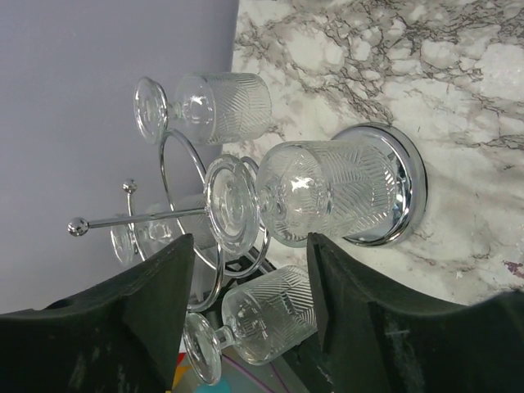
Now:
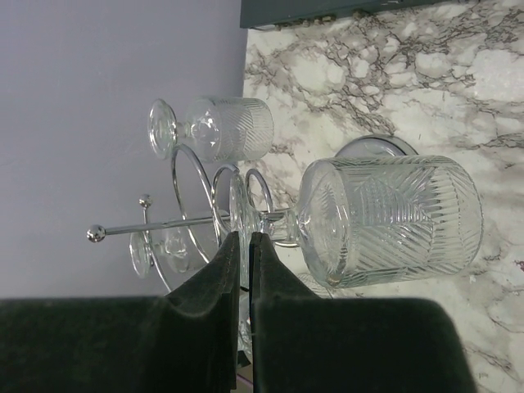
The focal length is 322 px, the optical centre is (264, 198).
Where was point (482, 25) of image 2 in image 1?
[497, 16]
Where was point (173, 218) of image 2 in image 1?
[155, 193]
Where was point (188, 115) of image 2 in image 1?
[178, 94]
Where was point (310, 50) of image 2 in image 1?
[308, 25]
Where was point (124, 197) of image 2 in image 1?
[103, 171]
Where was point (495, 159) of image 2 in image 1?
[495, 159]
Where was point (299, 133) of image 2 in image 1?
[291, 114]
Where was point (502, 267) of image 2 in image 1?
[489, 266]
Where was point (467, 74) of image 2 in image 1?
[474, 68]
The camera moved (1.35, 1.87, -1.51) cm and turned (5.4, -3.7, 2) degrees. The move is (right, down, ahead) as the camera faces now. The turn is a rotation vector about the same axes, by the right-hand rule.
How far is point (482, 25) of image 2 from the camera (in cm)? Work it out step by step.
Match in image 1: (497, 16)
Lens distortion: small
Without the rotation = (497, 16) rotated by (-5.4, 3.7, -2) degrees = (511, 38)
Shift in x = 511 - 482 = 29 px
Pixels from centre = 511 - 264 = 247 px
Depth = (focal length * move right - pixels from centre * move ahead) / shift = (322 * 1.35 - 247 * (-1.51)) / 29 = (434.7 - (-372.97)) / 29 = 807.67 / 29 = 27.9 cm
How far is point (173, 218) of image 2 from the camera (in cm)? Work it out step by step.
Match in image 1: (155, 193)
Lens distortion: small
Without the rotation = (155, 193) rotated by (-5.4, 3.7, -2) degrees = (178, 227)
Shift in y = 227 - 218 = 9 px, too small to triangulate
Depth ≈ 71.3 cm
